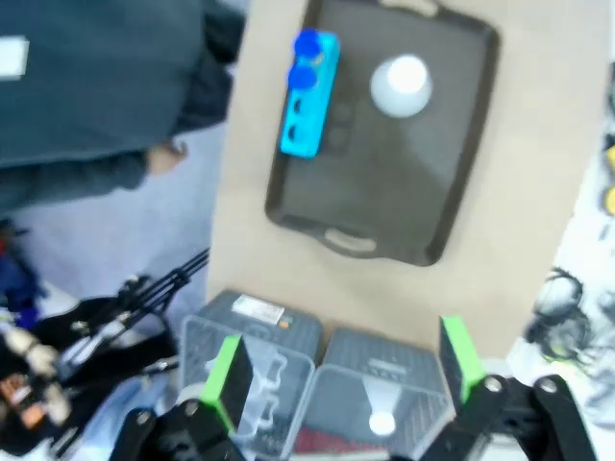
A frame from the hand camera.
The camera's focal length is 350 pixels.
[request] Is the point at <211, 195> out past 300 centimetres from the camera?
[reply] No
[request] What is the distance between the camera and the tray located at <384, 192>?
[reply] 52.4 centimetres
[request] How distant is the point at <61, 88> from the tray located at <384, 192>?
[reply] 47.0 centimetres
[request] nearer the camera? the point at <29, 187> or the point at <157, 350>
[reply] The point at <29, 187>
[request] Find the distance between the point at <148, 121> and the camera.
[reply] 48.5 centimetres
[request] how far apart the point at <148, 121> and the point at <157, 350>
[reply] 155.4 centimetres
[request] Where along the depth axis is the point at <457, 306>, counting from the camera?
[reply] 56.4 centimetres
